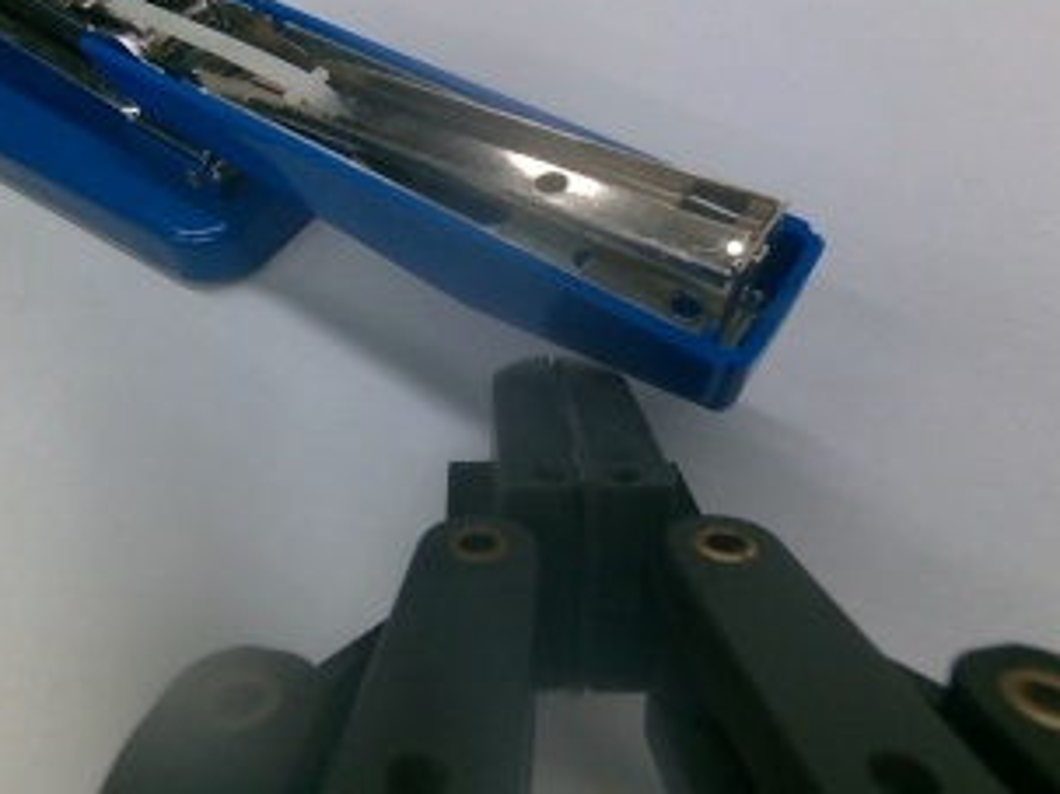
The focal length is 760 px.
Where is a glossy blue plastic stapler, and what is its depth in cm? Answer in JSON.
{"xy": [194, 117], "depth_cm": 11.6}
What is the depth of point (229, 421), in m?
0.12
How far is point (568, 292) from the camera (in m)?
0.09
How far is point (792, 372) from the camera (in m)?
0.12
